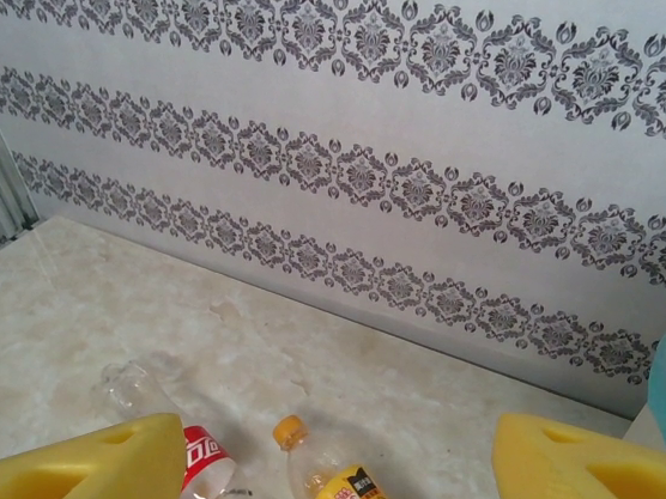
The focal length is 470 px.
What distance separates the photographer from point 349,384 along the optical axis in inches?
20.88

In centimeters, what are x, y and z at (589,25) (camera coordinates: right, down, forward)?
(18.5, -16.1, 33.6)

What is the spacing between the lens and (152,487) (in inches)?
3.08

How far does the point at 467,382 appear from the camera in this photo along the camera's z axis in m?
0.537

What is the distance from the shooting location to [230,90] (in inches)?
19.37

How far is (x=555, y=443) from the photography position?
0.075 meters

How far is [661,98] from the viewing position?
0.343m

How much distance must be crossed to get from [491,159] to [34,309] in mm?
581

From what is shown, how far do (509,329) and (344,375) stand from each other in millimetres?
194

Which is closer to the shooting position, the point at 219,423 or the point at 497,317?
the point at 219,423

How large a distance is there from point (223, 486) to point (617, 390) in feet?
1.408

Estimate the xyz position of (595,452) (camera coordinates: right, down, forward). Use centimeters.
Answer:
(4.1, 3.2, 7.2)

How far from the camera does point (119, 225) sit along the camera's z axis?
70.8 centimetres

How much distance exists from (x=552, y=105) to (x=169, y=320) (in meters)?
0.488

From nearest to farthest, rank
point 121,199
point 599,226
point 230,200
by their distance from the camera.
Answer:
1. point 599,226
2. point 230,200
3. point 121,199

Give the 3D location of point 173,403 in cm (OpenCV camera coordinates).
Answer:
(-17.1, 16.6, 50.1)

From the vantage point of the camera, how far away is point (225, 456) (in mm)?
417

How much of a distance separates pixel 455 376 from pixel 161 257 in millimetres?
440

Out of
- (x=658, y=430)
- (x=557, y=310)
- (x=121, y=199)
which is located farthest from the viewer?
(x=121, y=199)

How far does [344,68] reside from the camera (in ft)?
1.412

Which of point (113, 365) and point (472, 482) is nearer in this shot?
point (472, 482)

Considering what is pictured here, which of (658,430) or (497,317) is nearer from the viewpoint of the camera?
(658,430)

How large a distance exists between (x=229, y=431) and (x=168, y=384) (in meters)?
0.095
